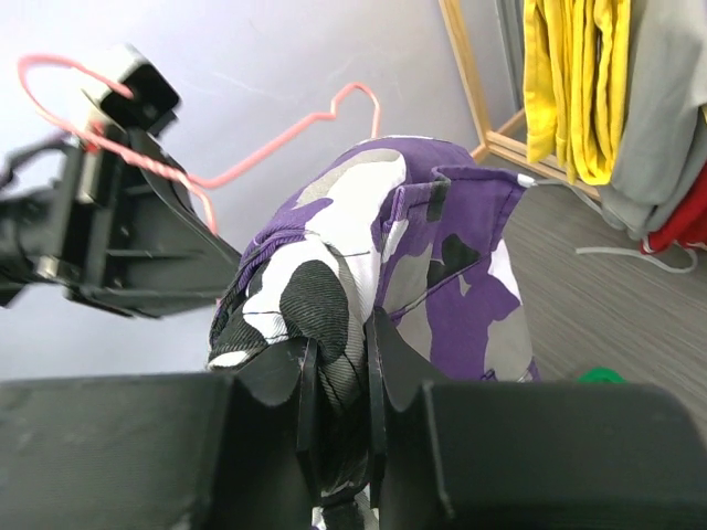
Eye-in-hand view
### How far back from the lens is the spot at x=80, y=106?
roughly 0.25 m

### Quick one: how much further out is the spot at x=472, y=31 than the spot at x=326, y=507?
roughly 0.61 m

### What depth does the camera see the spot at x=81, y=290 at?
roughly 0.22 m

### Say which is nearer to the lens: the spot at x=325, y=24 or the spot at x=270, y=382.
the spot at x=270, y=382

